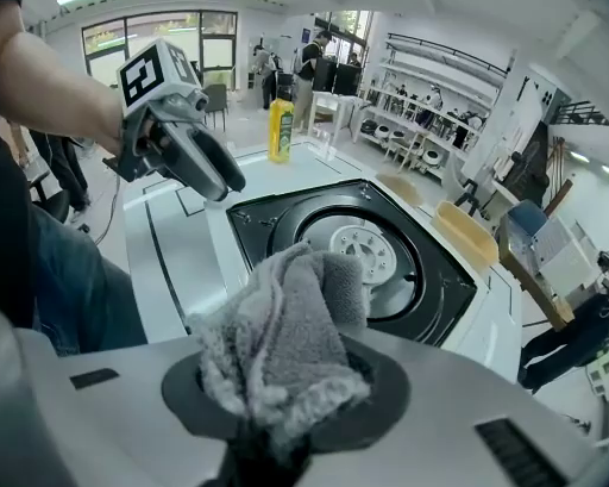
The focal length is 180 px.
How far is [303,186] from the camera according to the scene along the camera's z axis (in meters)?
0.231

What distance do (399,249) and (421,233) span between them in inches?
1.83

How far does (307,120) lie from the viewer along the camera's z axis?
110.46 inches

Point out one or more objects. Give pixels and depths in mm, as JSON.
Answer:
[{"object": "grey cloth", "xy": [288, 332], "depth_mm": 70}]

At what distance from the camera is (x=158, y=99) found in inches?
4.55

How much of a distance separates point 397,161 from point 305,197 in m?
3.367

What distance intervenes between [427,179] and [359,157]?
117.9 cm

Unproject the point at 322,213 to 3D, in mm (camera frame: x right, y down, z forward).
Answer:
(22, -35, 212)

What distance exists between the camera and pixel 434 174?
8.150 feet

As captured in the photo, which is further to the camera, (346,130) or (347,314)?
(346,130)

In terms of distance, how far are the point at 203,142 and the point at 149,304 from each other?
229 millimetres

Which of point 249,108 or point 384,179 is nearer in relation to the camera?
point 384,179

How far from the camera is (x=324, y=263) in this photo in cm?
9.4

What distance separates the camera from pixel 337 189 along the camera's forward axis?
0.790 ft

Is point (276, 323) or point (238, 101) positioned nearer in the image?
point (276, 323)

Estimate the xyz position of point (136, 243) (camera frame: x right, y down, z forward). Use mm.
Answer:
(-278, 5, 227)

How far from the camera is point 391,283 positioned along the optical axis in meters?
0.167

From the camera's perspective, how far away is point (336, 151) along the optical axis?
53.5cm
